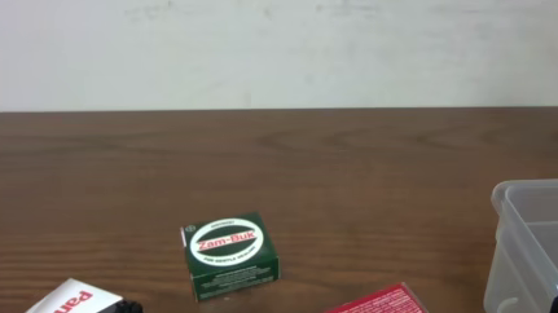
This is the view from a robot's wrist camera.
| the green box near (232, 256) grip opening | 2.5 inches. |
